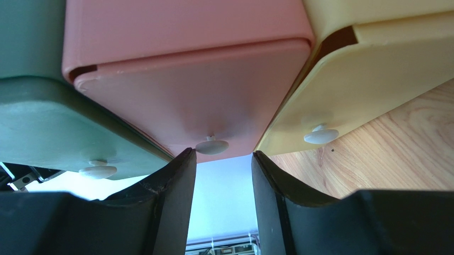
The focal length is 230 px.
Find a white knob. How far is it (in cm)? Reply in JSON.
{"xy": [211, 147], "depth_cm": 13.8}
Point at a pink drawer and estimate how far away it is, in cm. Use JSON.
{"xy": [188, 64], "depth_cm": 6.4}
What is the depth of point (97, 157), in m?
0.129
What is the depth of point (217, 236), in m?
0.846
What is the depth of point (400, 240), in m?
0.029
